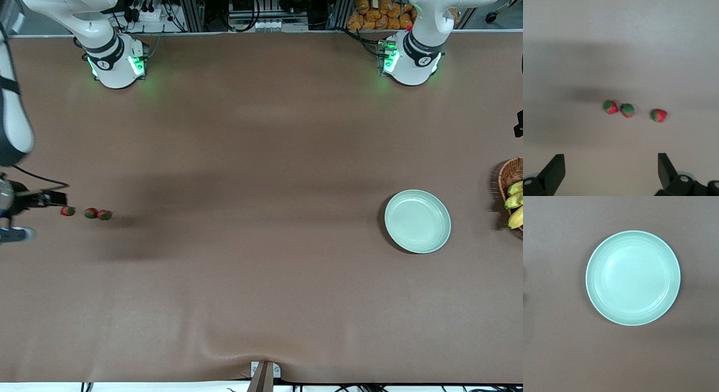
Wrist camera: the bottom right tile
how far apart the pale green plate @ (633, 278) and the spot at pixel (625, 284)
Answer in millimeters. 22 millimeters
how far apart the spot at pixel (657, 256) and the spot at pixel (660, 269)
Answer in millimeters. 28 millimeters
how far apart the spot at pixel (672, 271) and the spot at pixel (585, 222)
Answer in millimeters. 209 millimeters
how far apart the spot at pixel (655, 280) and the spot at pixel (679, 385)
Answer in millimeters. 261 millimeters
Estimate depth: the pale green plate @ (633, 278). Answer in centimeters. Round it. 60 centimeters
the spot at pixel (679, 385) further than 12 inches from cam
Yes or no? yes
